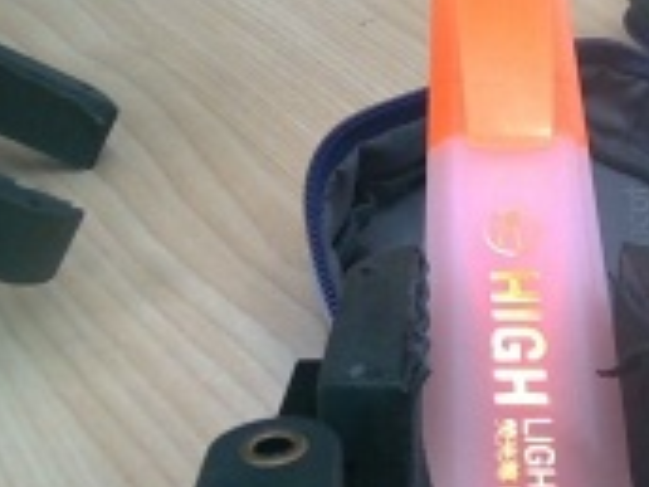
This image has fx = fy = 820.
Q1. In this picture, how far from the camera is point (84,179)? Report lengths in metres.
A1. 0.265

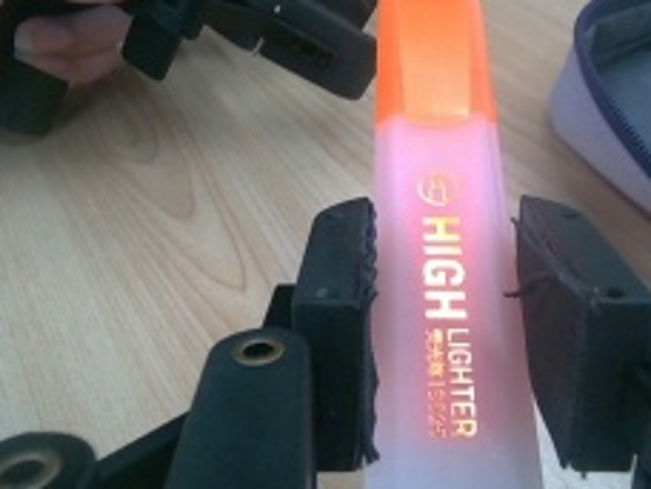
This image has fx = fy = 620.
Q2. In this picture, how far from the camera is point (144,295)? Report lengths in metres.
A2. 0.207

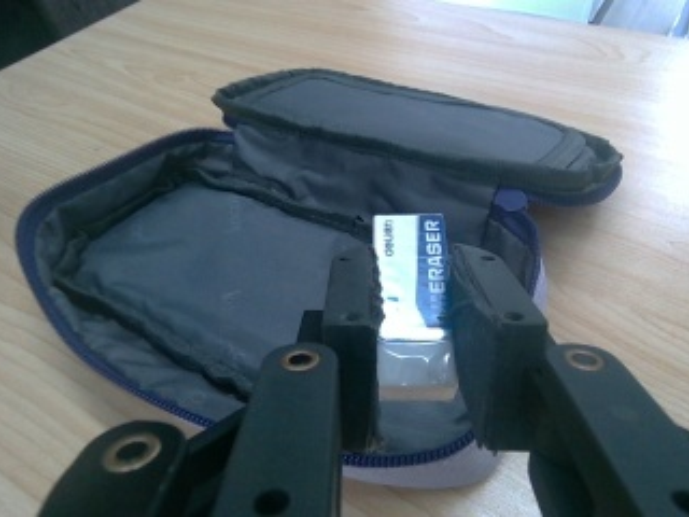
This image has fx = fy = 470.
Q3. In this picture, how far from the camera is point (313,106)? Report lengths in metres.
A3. 0.270

